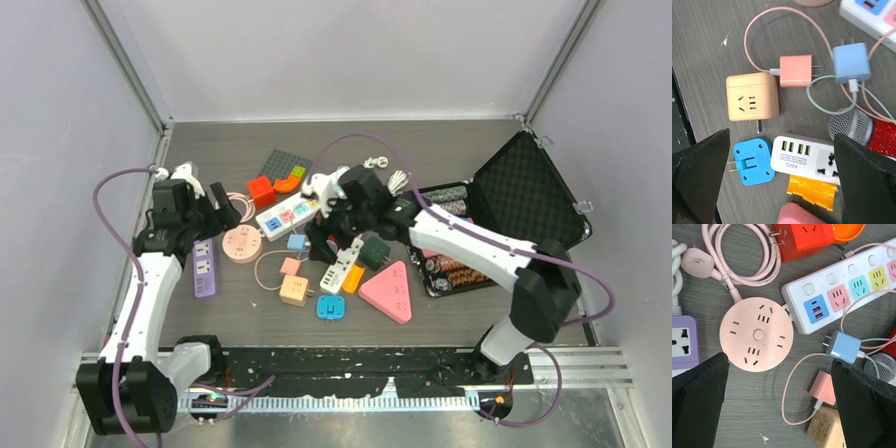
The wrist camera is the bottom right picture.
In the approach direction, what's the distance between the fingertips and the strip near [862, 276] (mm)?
196 mm

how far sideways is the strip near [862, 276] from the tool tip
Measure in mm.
128 mm right

